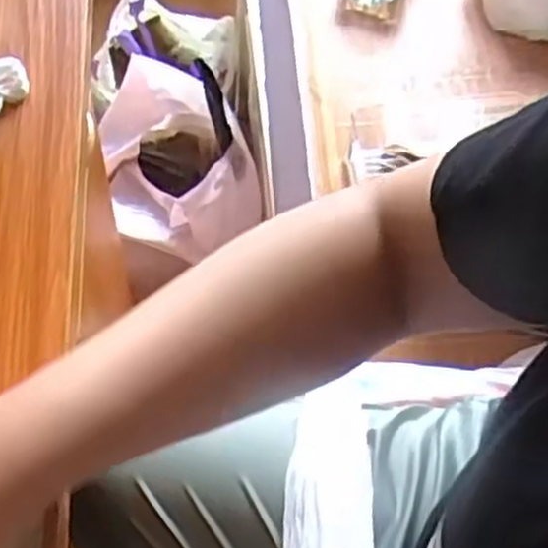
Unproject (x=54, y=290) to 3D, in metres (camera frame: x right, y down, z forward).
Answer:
(-0.129, 0.010, 0.448)

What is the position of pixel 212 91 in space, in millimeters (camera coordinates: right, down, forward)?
(-85, -241, 1067)

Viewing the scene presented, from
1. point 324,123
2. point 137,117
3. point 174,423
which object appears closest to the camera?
point 174,423

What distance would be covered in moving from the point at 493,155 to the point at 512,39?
0.78 meters

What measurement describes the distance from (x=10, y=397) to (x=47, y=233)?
15.5 cm

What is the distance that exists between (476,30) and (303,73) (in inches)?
8.74

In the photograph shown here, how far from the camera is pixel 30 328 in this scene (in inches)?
16.94

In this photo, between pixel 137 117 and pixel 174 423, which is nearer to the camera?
pixel 174 423

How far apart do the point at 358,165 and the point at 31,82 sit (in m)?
0.50

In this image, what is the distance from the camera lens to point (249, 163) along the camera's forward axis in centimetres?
117.3

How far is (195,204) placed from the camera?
1.15 metres

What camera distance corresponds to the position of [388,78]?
1.03m

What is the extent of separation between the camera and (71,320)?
1.440ft

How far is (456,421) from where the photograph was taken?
0.62 m

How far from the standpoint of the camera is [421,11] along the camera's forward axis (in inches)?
43.06

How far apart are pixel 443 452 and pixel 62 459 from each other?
35.0cm

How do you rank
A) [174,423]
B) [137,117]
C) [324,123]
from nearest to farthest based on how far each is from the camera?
[174,423]
[324,123]
[137,117]

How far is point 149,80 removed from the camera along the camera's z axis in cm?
122.3

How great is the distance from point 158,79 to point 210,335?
3.058ft

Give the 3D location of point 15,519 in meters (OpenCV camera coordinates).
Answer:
(-0.110, 0.105, 0.315)

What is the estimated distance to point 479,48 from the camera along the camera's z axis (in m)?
1.04
